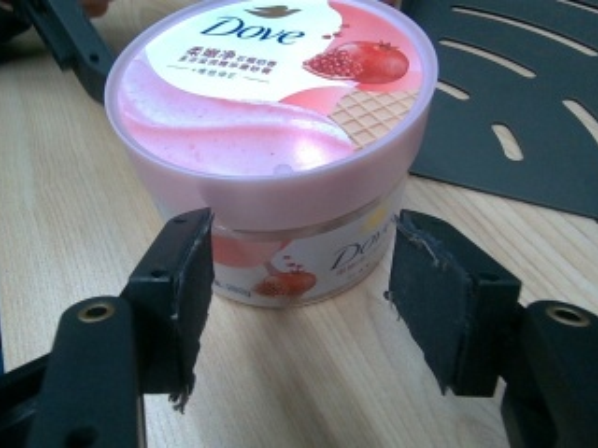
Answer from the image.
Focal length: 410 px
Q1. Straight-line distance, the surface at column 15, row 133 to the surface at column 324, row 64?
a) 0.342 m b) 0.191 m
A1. b) 0.191 m

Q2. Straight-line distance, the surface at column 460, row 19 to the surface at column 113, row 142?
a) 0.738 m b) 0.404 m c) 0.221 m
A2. c) 0.221 m

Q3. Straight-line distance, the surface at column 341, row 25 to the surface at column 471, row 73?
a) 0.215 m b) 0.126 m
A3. b) 0.126 m

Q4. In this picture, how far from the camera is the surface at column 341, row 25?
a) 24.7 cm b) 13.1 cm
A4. b) 13.1 cm

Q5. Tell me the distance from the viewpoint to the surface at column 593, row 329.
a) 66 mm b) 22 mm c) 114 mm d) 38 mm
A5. a) 66 mm

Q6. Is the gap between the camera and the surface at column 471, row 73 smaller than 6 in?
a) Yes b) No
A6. b) No

